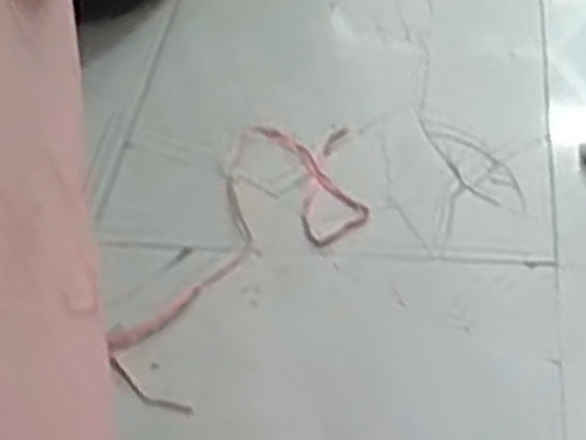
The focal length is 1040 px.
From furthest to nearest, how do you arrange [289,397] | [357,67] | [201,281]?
[357,67]
[201,281]
[289,397]

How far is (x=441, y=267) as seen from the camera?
4.209ft

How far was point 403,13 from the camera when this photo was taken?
5.489 ft

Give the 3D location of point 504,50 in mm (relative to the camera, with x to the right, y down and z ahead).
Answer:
(318, -254, 1547)

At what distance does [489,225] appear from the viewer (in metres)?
1.327

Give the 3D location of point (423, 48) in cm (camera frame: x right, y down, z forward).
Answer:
(20.0, -26.3, 157.9)

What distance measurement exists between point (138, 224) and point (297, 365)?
31.2cm

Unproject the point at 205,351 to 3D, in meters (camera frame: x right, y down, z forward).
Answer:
(-0.101, 0.153, 1.213)

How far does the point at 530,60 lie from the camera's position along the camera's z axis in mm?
1545

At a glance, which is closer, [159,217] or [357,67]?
[159,217]

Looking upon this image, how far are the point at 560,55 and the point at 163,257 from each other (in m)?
0.786

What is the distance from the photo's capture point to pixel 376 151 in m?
1.434

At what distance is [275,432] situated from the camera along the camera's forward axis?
1131 mm

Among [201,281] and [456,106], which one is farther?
[456,106]

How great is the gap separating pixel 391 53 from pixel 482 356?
584 millimetres

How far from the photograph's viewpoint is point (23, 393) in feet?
3.469

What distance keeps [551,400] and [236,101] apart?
671mm

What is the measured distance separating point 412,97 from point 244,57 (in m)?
0.289

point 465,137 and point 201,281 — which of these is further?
point 465,137

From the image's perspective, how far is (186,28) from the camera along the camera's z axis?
1674mm

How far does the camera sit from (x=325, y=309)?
1.250 m

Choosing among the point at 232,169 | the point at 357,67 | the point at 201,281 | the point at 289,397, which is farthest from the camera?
the point at 357,67

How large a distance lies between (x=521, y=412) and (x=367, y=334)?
20.1 cm
